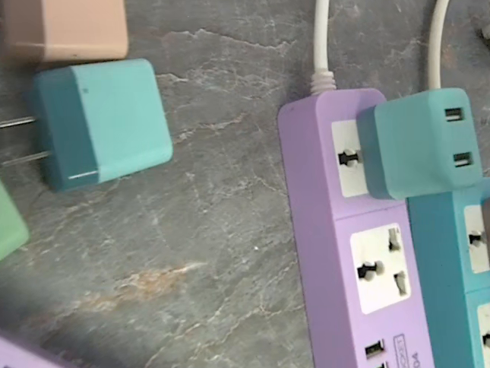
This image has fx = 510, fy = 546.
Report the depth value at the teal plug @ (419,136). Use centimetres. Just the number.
21.8

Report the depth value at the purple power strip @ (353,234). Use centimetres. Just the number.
23.8

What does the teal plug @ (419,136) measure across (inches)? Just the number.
1.9

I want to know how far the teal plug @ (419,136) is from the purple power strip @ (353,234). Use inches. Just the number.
2.1

